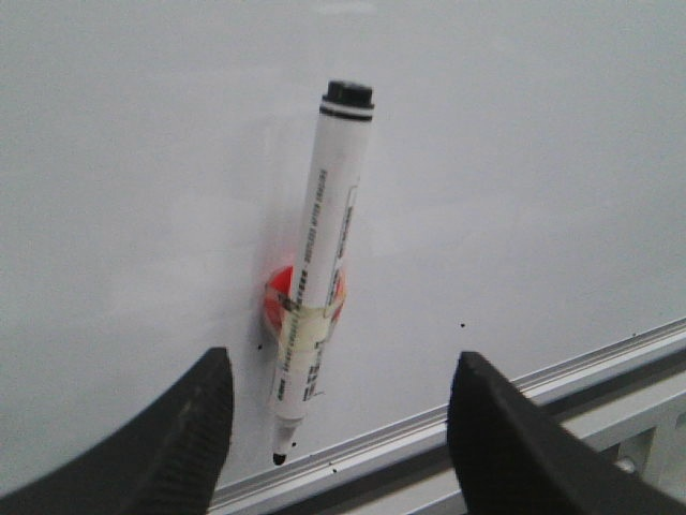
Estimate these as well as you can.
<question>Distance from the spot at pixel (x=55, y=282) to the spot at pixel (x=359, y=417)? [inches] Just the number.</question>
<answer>5.2</answer>
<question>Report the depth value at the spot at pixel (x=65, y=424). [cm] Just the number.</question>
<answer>17.4</answer>
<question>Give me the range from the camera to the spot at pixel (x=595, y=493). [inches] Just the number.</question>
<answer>2.6</answer>
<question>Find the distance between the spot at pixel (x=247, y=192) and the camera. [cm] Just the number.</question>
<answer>17.1</answer>
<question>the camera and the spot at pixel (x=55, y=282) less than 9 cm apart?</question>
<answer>No.</answer>
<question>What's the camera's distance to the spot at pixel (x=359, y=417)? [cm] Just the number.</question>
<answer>22.8</answer>
